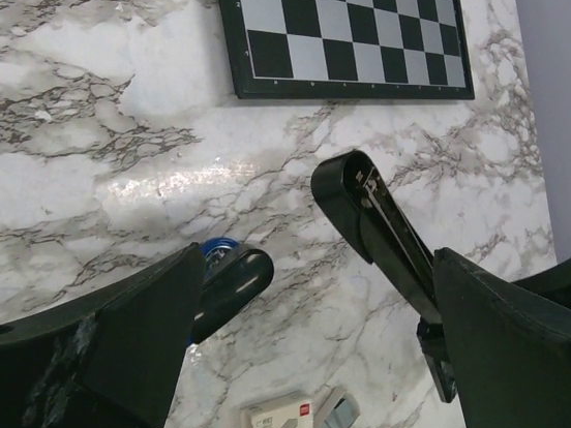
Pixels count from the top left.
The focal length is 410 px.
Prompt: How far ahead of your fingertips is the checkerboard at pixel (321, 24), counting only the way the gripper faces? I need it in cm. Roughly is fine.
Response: It's 25 centimeters.

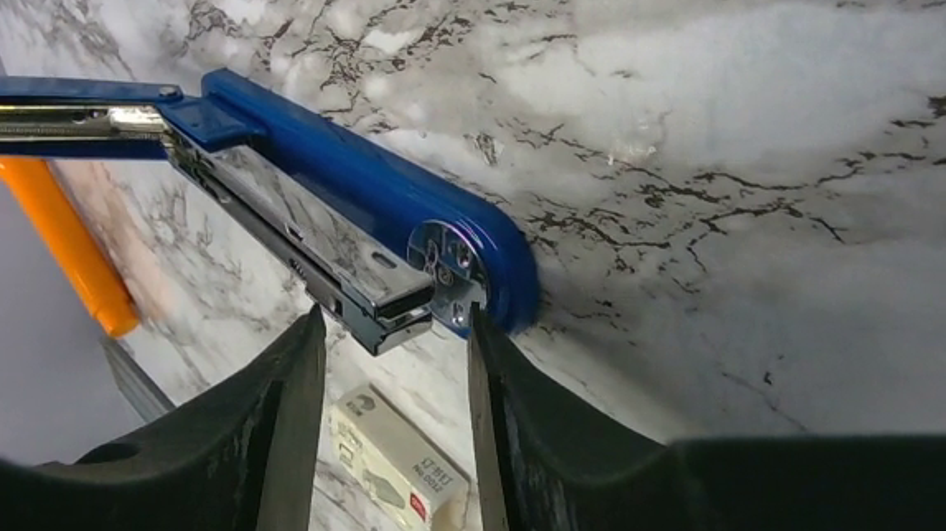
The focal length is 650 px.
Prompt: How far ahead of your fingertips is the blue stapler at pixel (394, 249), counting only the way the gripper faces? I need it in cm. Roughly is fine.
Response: It's 3 centimeters.

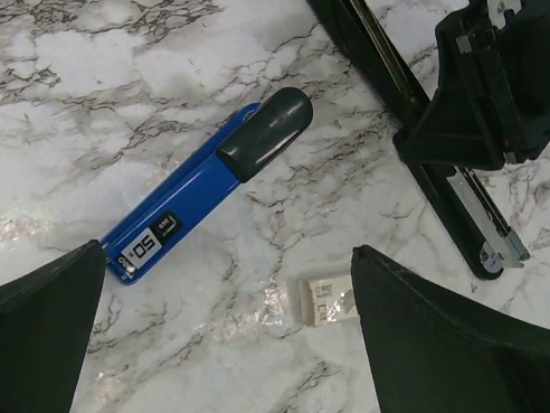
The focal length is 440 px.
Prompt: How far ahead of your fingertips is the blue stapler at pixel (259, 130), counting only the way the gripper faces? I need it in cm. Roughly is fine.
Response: It's 10 centimeters.

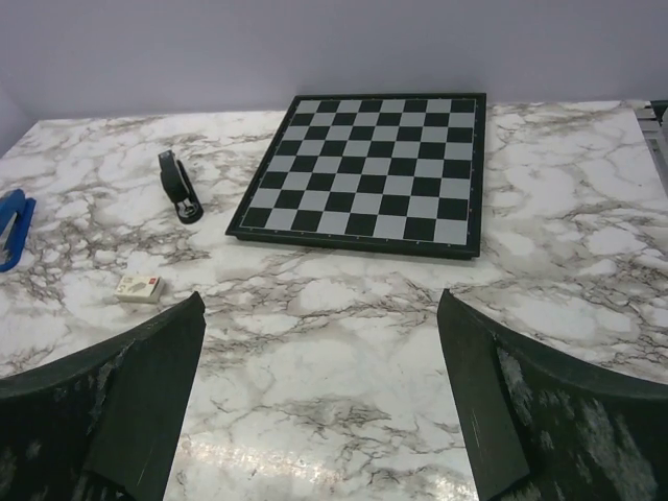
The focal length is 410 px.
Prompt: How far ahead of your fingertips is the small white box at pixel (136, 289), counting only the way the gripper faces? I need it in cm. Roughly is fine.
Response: It's 21 centimeters.

